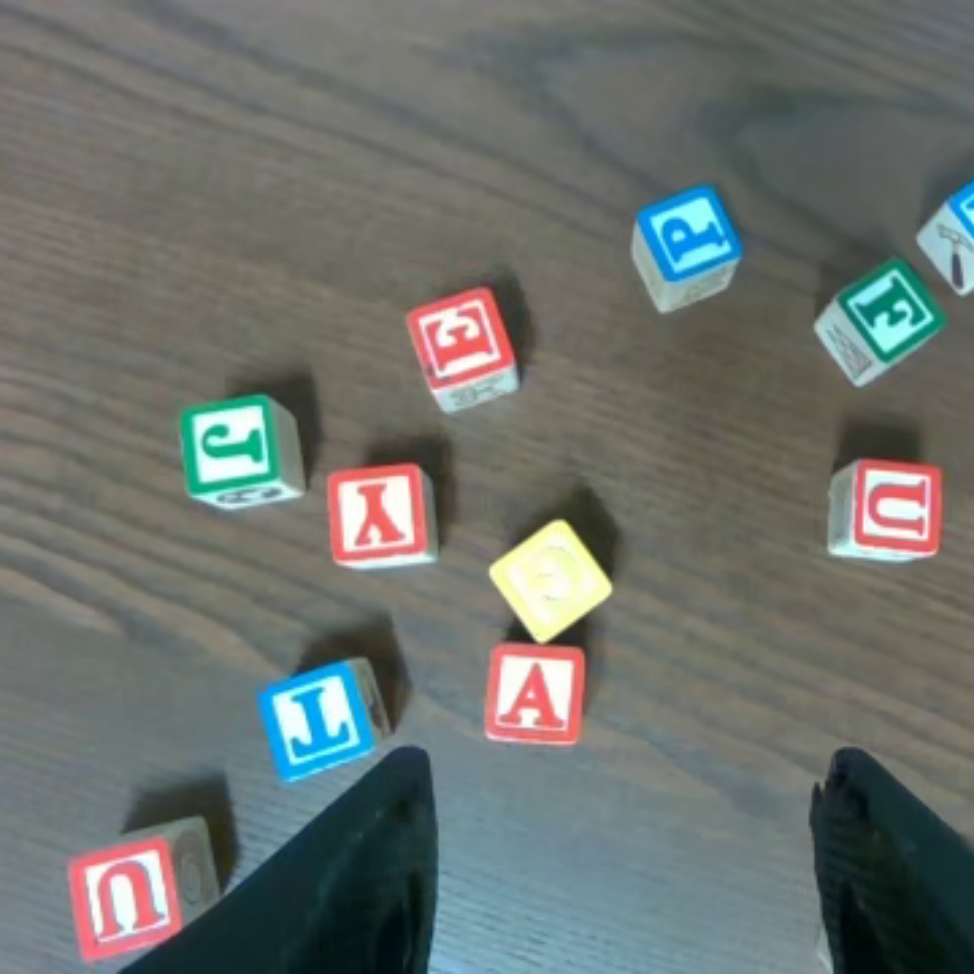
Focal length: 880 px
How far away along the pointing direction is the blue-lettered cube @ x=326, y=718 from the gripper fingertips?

14.4cm

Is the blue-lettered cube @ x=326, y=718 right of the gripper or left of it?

left

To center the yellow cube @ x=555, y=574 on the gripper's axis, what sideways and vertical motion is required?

left: 2.1cm / down: 7.9cm

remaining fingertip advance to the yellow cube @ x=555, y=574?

17.4cm

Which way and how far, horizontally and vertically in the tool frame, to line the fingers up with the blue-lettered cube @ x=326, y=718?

left: 9.2cm / down: 11.3cm

